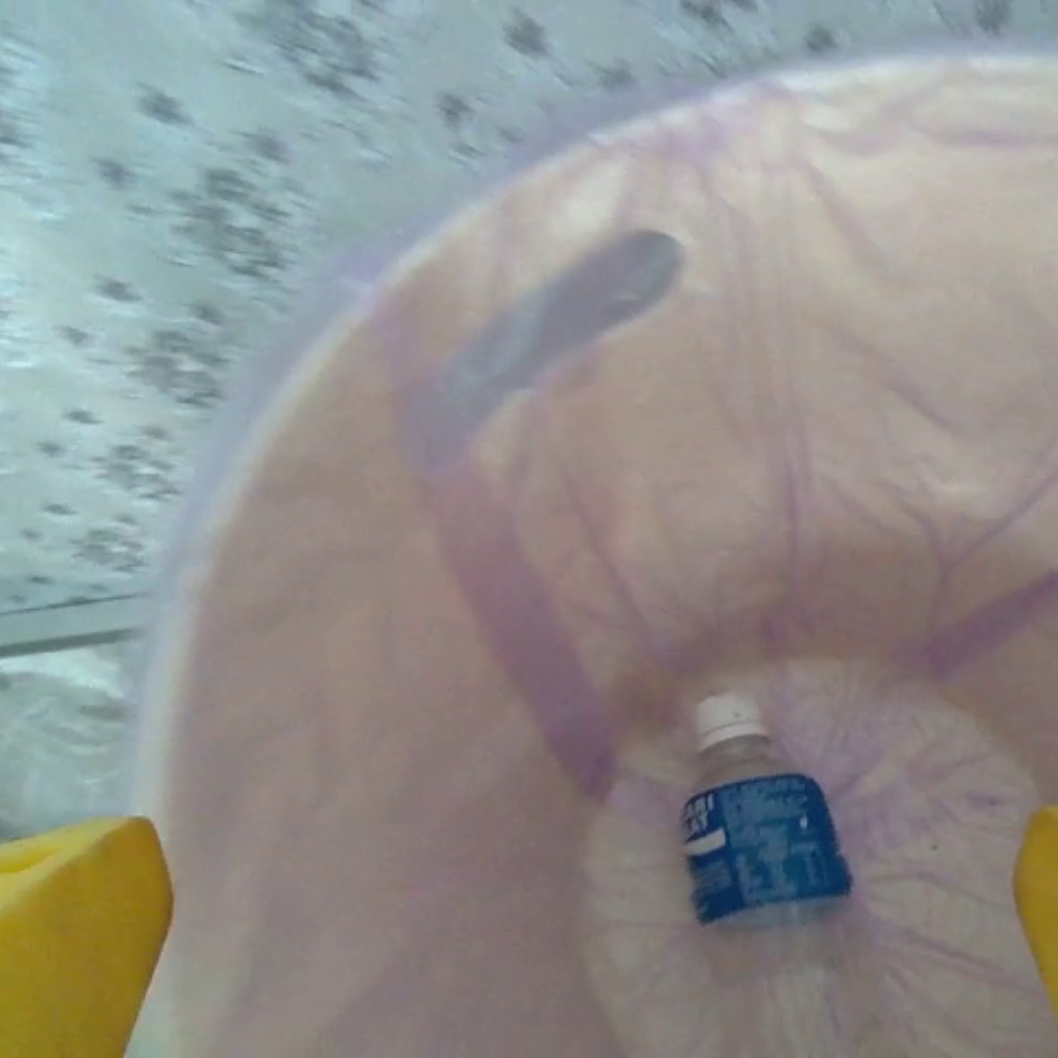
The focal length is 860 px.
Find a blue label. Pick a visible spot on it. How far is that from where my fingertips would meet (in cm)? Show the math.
Where the fingertips would meet: at (594, 856), depth: about 9.3 cm
Blue label: at (761, 836), depth: about 35.8 cm
Ahead = object depth - fingertip depth = 35.8 - 9.3 = 26.5 cm
Right of the fingertips: about 7.3 cm
Down from the fingertips: about 9.2 cm
Distance = sqrt(ahead^2 + right^2 + down^2) = sqrt(26.5^2 + 7.3^2 + 9.2^2) = 29.0 cm
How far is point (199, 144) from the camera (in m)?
0.277
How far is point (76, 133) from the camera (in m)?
0.270
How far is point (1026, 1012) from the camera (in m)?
0.340
